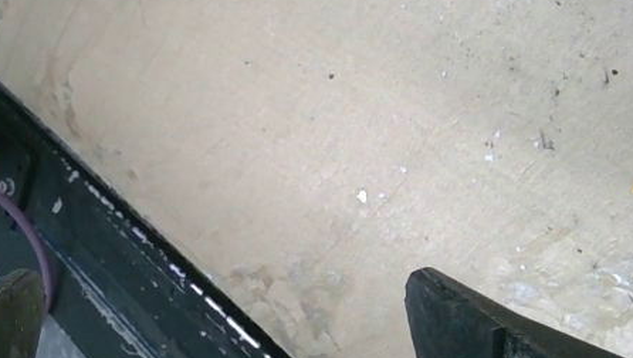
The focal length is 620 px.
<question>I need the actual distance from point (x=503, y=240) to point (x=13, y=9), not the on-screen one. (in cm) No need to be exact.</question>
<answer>38 centimetres</answer>
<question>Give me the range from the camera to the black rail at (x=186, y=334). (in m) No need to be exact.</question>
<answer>0.36 metres</answer>
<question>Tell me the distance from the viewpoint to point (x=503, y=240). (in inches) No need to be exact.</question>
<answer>10 inches</answer>
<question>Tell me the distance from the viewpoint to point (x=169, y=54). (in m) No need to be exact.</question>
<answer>0.36 metres</answer>
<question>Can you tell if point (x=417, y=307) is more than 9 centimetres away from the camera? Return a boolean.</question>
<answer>true</answer>
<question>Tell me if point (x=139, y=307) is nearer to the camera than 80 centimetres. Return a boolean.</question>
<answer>true</answer>
